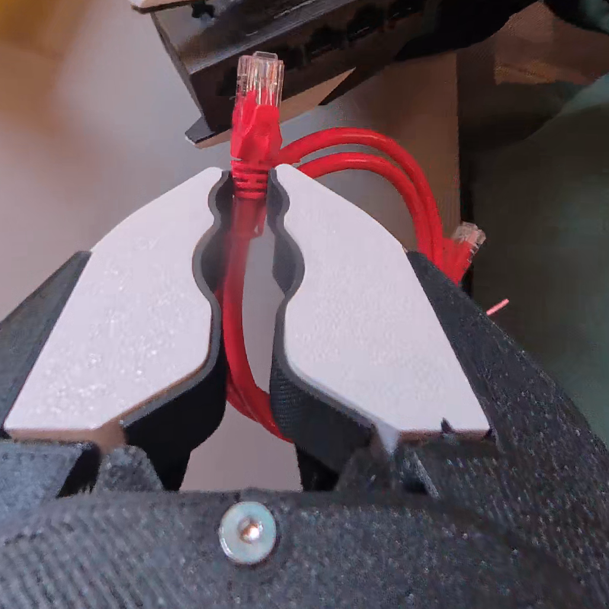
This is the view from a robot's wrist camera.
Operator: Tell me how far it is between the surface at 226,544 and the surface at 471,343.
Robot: 4.8 centimeters.
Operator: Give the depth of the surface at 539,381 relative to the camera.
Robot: 7.9 centimeters.
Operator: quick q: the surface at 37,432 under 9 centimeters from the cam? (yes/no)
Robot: Yes.
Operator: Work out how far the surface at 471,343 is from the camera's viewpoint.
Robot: 8.3 centimeters.
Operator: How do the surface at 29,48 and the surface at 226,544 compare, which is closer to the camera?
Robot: The surface at 226,544.
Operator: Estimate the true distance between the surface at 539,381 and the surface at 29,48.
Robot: 26.8 centimeters.
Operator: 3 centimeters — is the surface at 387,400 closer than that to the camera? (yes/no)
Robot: No.
